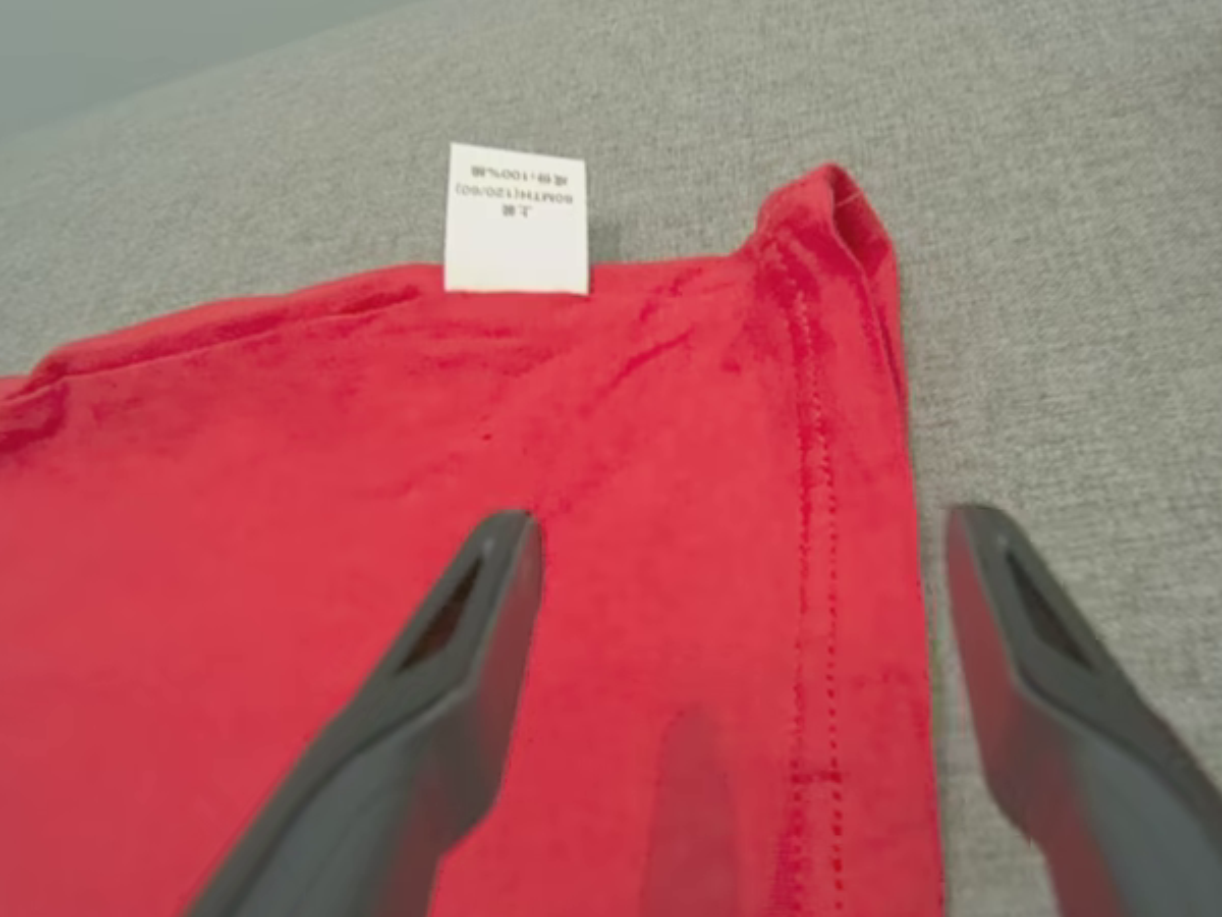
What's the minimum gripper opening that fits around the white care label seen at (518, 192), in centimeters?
2.6 centimeters.
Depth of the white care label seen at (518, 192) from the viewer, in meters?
0.189 meters.
